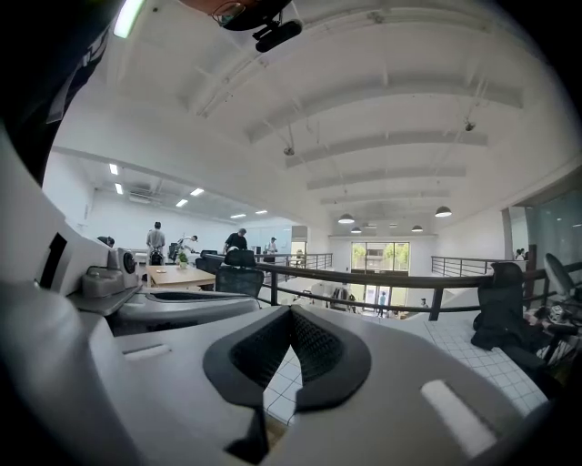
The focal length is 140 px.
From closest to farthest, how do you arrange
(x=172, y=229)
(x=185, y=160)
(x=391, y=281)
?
1. (x=391, y=281)
2. (x=185, y=160)
3. (x=172, y=229)

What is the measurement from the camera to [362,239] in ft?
20.268

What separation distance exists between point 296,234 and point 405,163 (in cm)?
479.3

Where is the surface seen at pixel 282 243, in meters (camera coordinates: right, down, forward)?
(-0.408, 0.392, 5.995)

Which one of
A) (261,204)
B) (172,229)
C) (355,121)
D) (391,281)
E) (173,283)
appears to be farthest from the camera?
(172,229)

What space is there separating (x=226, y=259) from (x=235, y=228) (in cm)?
640.1

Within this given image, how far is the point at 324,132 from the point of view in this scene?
2.634 meters

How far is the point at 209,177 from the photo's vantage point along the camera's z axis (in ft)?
7.123

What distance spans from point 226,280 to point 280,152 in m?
3.341

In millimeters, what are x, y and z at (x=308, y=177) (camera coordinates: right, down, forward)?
(610, -2026, 4687)

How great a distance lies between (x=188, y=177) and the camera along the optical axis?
6.077 feet

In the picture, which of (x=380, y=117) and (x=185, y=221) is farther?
(x=185, y=221)

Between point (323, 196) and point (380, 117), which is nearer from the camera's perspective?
point (380, 117)

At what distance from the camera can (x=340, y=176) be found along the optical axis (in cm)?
428.3

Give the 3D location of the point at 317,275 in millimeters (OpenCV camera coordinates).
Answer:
(216, 337, 1098)

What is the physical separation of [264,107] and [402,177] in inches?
167.34

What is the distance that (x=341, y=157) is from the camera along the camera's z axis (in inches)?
135.13

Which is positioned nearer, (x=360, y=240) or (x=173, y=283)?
(x=173, y=283)

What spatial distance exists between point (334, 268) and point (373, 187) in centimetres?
429.7

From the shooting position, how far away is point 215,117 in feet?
6.449

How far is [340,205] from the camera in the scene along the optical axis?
6.196 meters

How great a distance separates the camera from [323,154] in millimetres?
3290

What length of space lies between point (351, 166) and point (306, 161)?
1.444 meters
